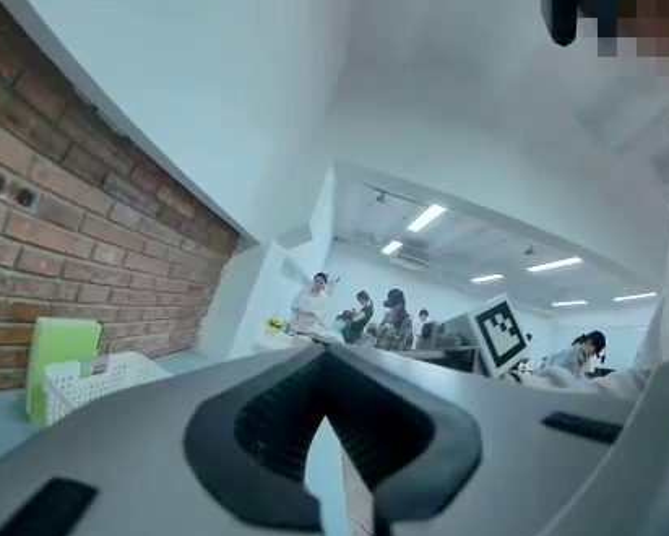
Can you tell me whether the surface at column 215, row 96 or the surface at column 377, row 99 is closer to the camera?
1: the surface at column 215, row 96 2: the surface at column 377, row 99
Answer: 1
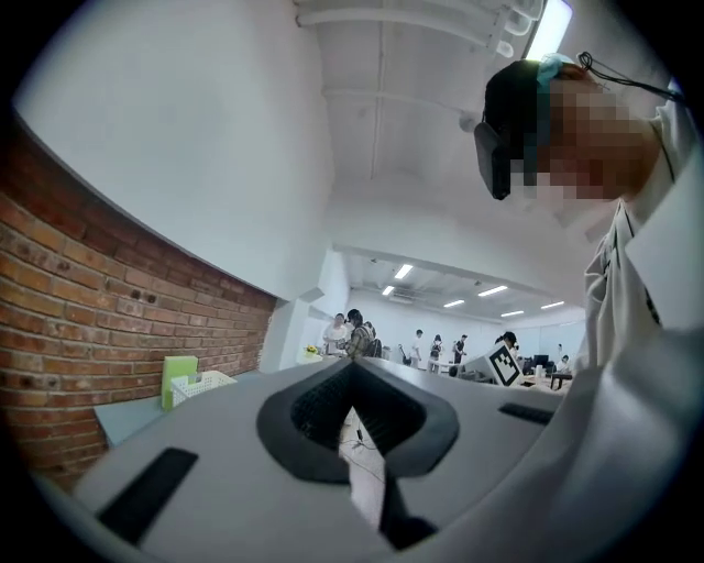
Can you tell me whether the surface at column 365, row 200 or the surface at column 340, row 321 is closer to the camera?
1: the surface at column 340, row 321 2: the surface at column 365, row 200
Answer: 2
